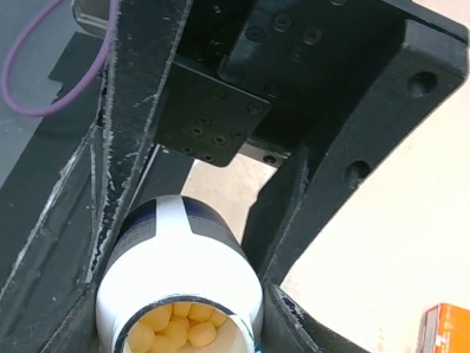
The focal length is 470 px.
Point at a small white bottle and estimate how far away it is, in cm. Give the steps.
Pixel: (178, 255)
Opposite edges: (100, 288), (261, 326)
Size in the image = sqrt((261 - 100)^2 + (326 - 288)^2) = 165 px
Real size ≈ 4.5 cm
Depth = focal length * real size / size in the image = 470 * 4.5 / 165 = 12.8 cm
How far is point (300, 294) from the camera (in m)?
0.381
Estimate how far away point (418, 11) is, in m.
0.125
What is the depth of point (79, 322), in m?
0.112
